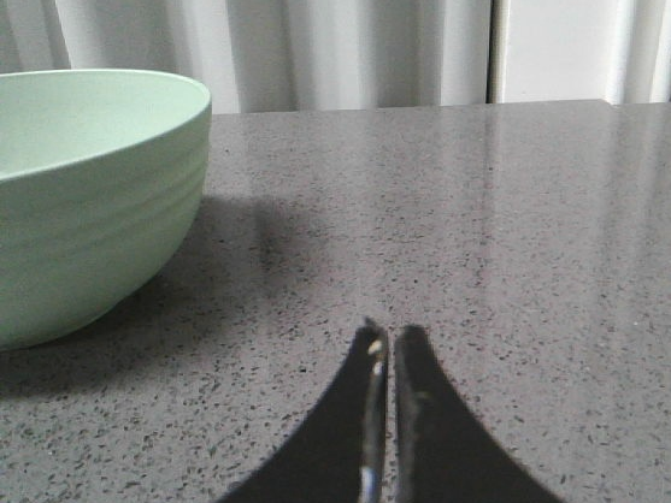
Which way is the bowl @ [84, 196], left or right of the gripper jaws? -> Left.
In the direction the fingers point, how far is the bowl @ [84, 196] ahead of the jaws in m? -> About 0.103 metres.
